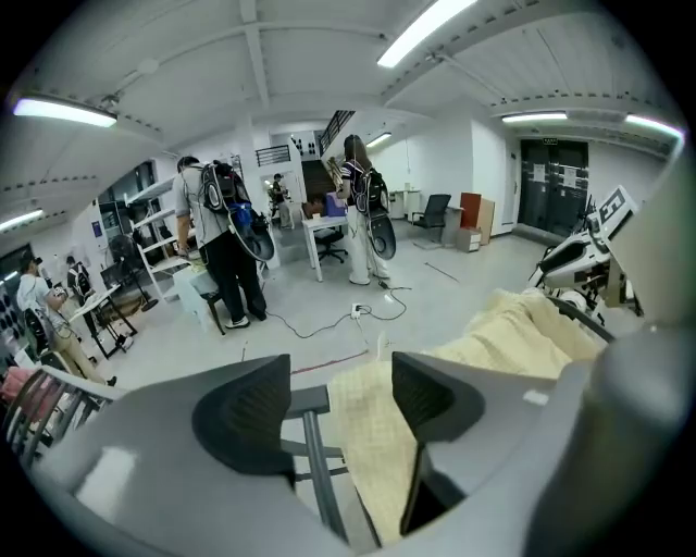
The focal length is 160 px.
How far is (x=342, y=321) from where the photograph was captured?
144.3 cm

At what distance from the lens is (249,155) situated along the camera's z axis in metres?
2.029

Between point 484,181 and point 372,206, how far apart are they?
109.72 inches

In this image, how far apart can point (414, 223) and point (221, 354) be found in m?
3.504

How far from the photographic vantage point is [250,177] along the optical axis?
2.176 m

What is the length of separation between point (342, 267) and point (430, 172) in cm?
305.5

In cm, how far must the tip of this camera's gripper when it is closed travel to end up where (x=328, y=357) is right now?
115.5

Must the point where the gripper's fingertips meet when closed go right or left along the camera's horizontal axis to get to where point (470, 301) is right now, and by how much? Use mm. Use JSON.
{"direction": "right", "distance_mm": 1296}

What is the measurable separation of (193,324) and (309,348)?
5.296 ft

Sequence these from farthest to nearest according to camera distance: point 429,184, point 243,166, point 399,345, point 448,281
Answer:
1. point 429,184
2. point 243,166
3. point 448,281
4. point 399,345

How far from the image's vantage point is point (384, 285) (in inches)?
71.81

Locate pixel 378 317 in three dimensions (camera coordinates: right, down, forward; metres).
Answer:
(0.336, 0.389, 1.435)

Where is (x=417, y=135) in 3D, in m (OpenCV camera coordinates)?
(1.773, -3.280, 2.973)

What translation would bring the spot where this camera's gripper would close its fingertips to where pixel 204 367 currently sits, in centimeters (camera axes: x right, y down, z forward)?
(-117.6, 74.2, 93.3)

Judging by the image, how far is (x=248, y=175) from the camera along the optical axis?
2.148 meters

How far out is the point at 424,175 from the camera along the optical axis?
3296 mm

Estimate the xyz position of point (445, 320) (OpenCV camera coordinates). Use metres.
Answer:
(0.902, 0.403, 1.263)

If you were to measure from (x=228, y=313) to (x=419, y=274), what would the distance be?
94.67 inches

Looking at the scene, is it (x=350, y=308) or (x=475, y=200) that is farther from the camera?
(x=475, y=200)

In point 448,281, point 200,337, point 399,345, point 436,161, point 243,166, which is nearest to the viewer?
point 399,345

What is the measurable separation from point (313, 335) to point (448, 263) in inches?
83.81

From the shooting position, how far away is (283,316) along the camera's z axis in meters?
1.596

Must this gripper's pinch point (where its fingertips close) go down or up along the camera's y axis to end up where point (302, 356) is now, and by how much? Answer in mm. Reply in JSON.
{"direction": "down", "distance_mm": 568}

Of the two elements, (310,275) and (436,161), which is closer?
(310,275)

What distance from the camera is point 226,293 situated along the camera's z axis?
126.1 centimetres

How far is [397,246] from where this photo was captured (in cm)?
306.5

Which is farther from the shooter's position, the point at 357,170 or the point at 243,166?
the point at 243,166
